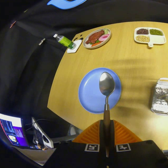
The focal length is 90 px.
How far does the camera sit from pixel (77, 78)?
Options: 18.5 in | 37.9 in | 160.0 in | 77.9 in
18.5 in
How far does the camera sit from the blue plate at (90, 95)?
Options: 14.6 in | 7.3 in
14.6 in
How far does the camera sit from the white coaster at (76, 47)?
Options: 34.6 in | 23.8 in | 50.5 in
23.8 in
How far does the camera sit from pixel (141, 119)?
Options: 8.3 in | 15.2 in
8.3 in
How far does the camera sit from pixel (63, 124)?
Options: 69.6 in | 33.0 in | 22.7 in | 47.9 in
47.9 in
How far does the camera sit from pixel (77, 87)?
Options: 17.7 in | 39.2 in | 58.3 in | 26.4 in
17.7 in
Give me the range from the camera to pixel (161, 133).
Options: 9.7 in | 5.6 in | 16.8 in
5.6 in
